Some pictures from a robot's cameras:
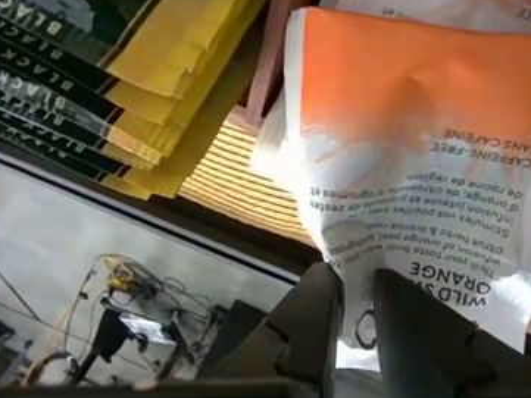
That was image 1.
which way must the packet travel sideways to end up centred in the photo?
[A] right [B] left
B

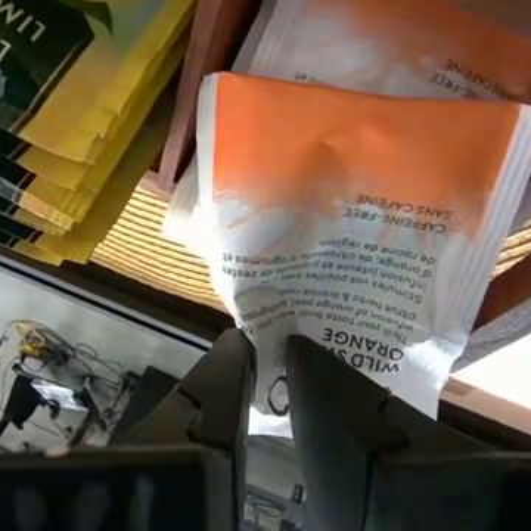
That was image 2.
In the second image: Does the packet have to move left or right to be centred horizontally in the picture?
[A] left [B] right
A

